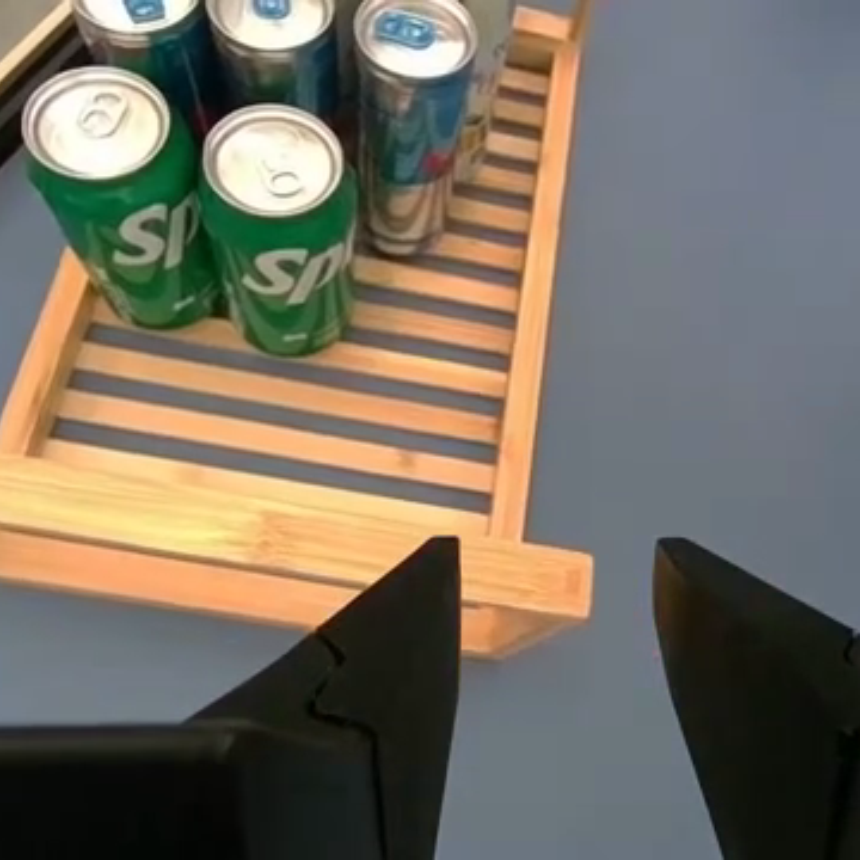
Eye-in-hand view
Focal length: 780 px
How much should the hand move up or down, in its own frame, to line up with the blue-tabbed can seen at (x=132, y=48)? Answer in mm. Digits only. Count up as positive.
97
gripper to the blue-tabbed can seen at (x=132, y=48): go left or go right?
left
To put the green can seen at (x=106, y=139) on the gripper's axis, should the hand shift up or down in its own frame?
up
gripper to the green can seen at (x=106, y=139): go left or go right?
left
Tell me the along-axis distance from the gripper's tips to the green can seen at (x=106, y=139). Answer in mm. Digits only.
227
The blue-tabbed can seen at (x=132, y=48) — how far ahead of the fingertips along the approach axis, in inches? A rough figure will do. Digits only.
10
